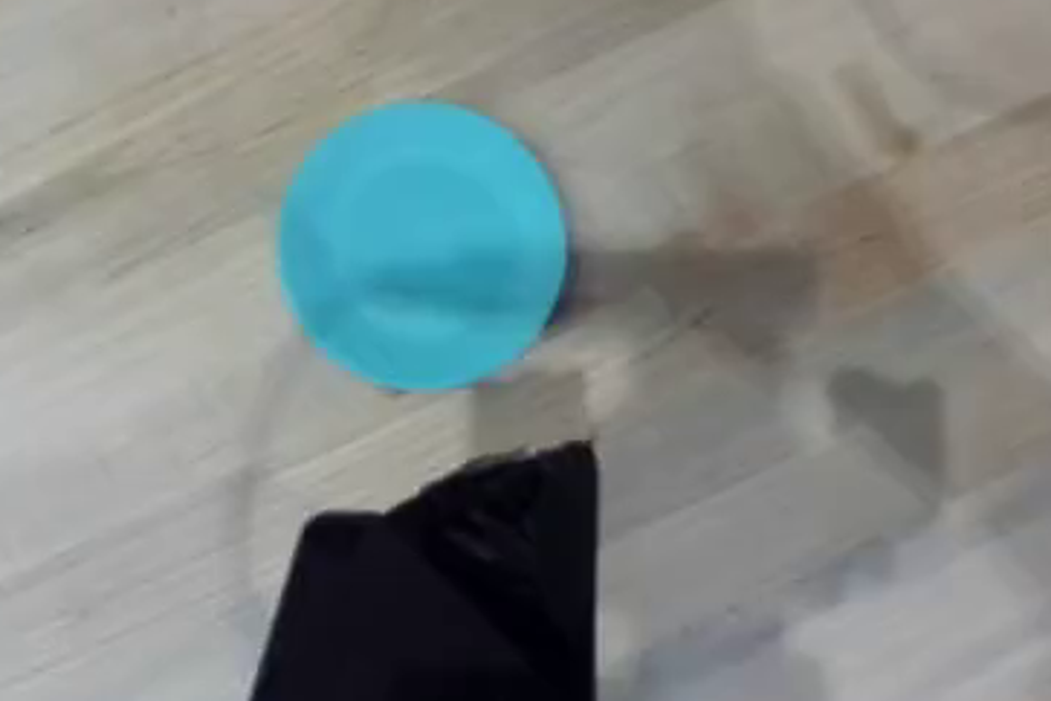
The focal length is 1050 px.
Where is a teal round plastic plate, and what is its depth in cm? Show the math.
Position in the image: (421, 227)
Edges: (279, 246), (566, 246)
Span in pixels = 566 - 279 = 287 px
Actual span ≈ 11.4 cm
Distance from the camera = focal length · actual span / span in pixels = 1050 · 11.4 / 287 = 41.7 cm
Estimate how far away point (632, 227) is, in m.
0.431
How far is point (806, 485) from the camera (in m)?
0.436
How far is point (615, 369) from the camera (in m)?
0.432
